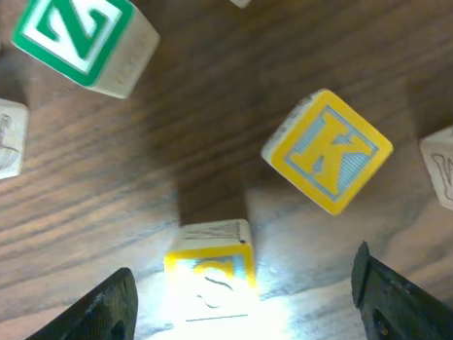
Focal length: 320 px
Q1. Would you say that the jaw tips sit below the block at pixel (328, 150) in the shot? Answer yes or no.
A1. Yes.

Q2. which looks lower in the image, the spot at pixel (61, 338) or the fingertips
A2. The spot at pixel (61, 338).

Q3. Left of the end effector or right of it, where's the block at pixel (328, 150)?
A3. Right.

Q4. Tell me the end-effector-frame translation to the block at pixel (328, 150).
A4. 2.9 cm right, 3.6 cm up, 2.3 cm forward.

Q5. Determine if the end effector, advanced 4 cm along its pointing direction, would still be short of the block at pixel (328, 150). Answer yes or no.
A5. No.

